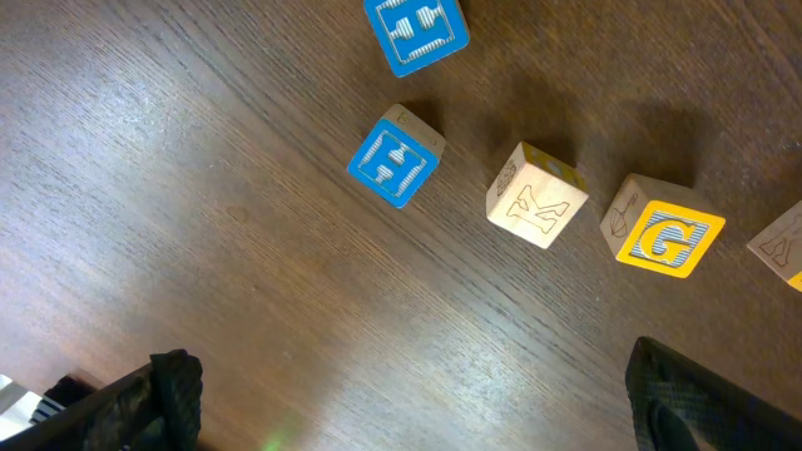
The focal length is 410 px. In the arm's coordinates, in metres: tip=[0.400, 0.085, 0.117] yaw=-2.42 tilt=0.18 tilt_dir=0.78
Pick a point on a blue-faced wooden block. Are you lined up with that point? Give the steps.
Blue-faced wooden block: at (396, 158)
Going straight down, the gripper lands at: (445, 184)
Error right in the image ~ -0.018 m
Error up in the image ~ 0.023 m
Image right, in the arm's axes = (cos(yaw), sin(yaw)) = (cos(-2.42), sin(-2.42)) = (-0.751, -0.661)
Image up, in the arm's axes = (-sin(yaw), cos(yaw)) = (0.661, -0.751)
Move = error right * image right + error up * image up = -0.018 * (-0.751, -0.661) + 0.023 * (0.661, -0.751) = (0.029, -0.005) m
Goal = tip + move = (0.400, 0.085) + (0.029, -0.005) = (0.429, 0.080) m
Length of the move = sqrt(0.029**2 + (-0.005)**2) = 0.029 m
Lined up (within 0.02 m)? 0.029 >= 0.02, so no
